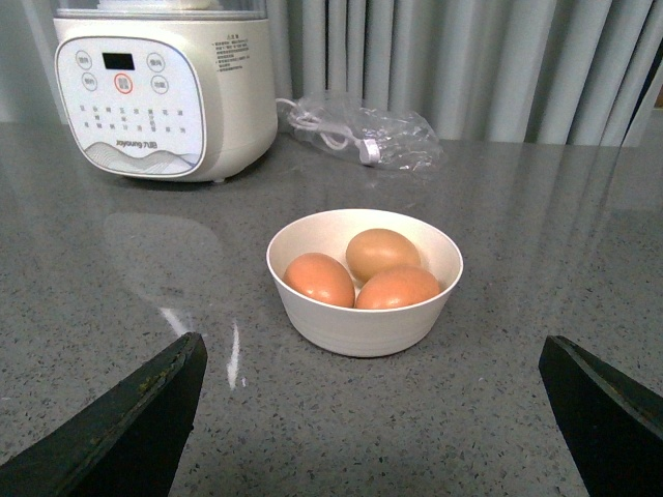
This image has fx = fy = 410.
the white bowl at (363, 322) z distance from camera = 209 millimeters.
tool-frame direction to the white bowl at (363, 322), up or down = Down.
